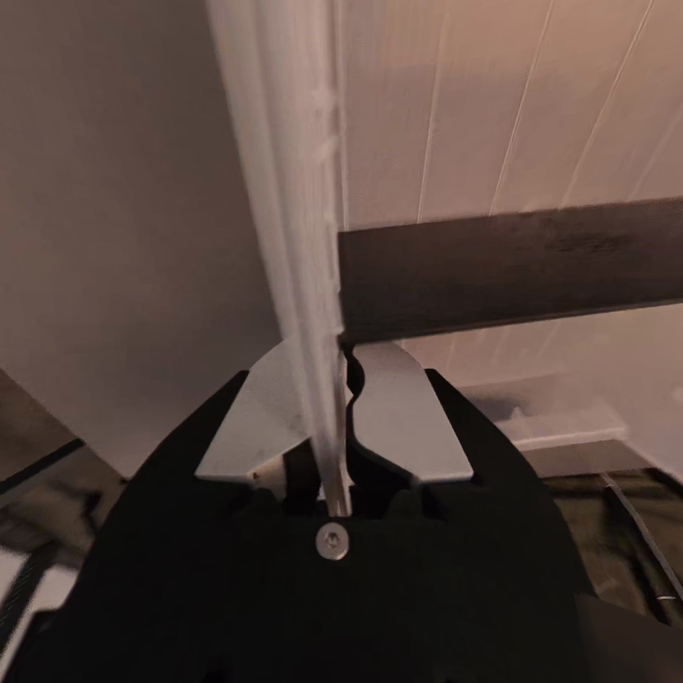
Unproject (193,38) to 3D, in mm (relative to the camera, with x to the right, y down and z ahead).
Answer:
(-46, -95, 90)

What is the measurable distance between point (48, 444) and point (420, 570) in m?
1.948

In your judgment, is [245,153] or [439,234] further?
[439,234]

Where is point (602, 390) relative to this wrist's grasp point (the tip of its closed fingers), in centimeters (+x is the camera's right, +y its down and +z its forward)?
(22.7, 5.2, 10.5)

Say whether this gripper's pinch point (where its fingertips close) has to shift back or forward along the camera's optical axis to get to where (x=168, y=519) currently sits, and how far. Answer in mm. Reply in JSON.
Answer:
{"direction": "back", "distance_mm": 87}

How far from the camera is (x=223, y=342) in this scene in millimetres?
172

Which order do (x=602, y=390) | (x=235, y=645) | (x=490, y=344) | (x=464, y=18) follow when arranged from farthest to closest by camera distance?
(x=602, y=390)
(x=490, y=344)
(x=464, y=18)
(x=235, y=645)

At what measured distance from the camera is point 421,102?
4.19 inches

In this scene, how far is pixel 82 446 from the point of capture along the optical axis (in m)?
1.015

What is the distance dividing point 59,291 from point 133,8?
12.0cm

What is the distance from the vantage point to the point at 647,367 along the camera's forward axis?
23.3 cm

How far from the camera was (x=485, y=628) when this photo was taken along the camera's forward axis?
1.60 inches

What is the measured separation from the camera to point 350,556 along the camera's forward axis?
48 millimetres

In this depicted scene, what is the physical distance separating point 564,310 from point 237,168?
0.127 m

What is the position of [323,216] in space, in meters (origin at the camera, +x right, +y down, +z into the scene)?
(-0.008, -0.052, 0.119)

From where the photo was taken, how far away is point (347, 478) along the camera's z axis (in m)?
0.104

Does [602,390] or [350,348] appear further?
[602,390]

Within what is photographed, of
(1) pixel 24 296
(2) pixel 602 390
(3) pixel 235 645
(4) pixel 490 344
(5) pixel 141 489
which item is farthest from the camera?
(2) pixel 602 390

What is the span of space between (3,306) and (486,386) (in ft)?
0.985

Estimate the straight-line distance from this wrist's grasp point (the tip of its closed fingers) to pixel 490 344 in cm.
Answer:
11.7

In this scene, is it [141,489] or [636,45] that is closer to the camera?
[141,489]

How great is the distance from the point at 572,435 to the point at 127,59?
0.386m

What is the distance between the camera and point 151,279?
0.461 feet

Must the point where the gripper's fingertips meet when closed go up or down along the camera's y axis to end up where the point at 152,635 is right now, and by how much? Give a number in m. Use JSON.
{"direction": "down", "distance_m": 0.050}

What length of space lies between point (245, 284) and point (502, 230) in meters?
0.123

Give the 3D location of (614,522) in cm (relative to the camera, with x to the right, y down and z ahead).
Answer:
(36.8, 24.4, 38.7)

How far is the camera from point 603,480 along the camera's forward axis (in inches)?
16.54
